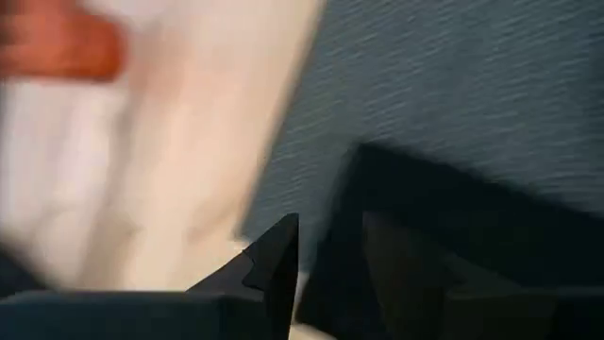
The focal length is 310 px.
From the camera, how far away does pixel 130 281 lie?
289 mm

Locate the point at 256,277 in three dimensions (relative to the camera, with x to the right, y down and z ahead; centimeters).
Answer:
(-1.0, 2.1, 6.0)

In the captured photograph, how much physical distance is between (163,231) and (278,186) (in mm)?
120

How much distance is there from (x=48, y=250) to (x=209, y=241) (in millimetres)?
206

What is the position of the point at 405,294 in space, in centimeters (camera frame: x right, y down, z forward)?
(2.4, 2.9, 7.2)

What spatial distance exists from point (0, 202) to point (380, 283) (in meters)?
0.439

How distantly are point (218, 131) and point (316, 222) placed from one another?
0.103 m

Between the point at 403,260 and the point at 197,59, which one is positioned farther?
the point at 197,59

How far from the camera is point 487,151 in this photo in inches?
7.09

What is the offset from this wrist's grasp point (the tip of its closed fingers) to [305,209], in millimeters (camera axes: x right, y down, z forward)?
(-10, 7, 112)

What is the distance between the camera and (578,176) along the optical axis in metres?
0.167

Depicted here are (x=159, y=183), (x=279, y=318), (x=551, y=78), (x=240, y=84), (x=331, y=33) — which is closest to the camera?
(x=279, y=318)

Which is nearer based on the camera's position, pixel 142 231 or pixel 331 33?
pixel 331 33

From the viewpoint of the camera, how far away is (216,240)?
0.251m

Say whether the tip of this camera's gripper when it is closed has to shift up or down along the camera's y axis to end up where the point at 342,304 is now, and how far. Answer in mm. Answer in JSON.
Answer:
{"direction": "down", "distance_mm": 76}

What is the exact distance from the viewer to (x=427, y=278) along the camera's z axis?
0.062 meters

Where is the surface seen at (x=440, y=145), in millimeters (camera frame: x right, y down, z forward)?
(84, -17, 188)

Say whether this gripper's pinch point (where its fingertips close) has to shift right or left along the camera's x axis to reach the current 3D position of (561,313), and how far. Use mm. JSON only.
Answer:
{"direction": "right", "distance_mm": 20}

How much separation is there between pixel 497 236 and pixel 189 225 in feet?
0.743

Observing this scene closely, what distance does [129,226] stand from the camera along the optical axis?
28.0 centimetres

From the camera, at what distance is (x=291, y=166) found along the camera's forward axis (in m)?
0.221

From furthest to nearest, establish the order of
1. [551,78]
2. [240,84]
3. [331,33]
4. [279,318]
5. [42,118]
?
[42,118] → [240,84] → [331,33] → [551,78] → [279,318]

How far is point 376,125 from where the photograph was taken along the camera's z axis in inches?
7.82

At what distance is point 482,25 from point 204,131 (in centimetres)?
20.0

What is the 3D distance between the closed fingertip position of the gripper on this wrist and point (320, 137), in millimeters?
111

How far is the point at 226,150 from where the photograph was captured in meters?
0.237

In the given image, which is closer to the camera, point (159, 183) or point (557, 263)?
point (557, 263)
